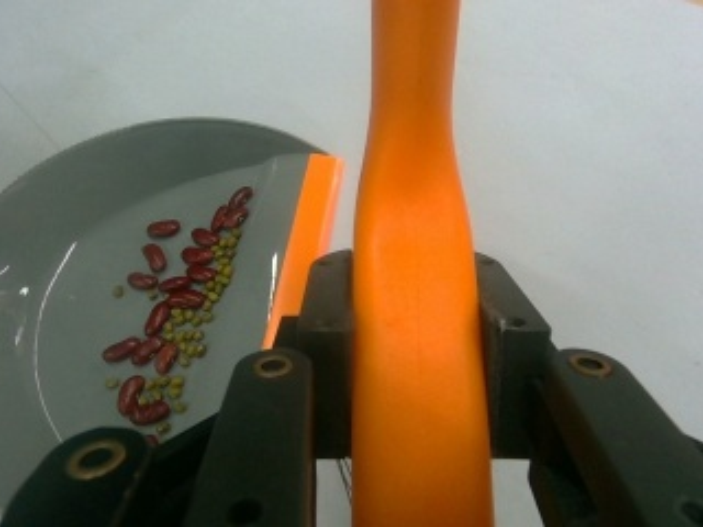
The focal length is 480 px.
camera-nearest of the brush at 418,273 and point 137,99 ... The brush at 418,273
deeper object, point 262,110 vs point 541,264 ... Point 262,110
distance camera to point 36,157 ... 28 centimeters
